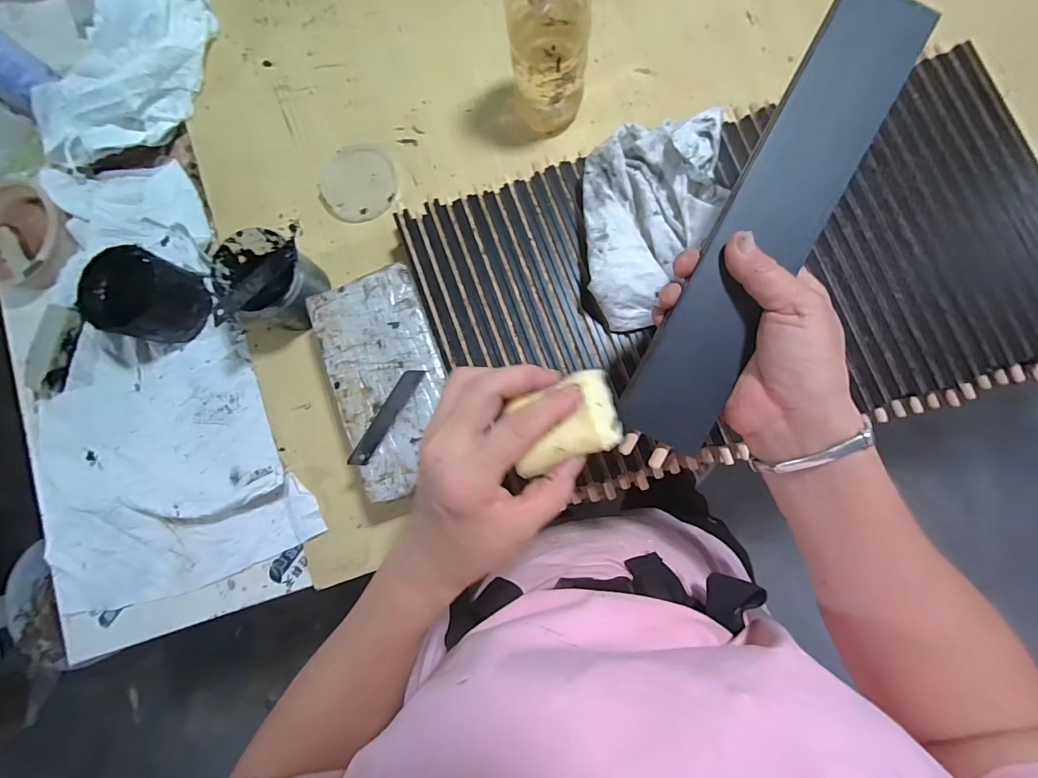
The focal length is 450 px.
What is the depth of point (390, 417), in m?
0.391
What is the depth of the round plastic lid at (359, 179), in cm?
48.3
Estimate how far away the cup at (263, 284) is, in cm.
44.0
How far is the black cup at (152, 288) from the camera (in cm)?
45.7
